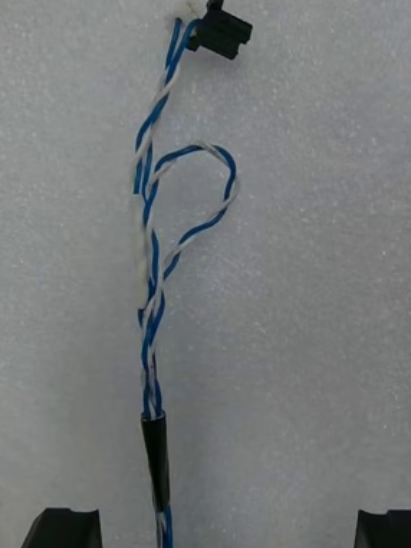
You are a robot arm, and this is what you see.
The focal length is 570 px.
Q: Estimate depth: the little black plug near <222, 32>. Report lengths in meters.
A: It's about 0.111 m away.
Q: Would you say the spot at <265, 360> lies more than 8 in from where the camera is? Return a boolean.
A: false
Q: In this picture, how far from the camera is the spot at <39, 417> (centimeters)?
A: 12.9 cm from the camera.
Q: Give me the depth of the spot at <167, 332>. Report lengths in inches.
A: I'd estimate 4.9 in.
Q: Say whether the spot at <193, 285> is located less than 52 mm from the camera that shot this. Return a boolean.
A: false
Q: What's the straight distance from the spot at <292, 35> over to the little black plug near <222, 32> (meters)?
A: roughly 0.016 m
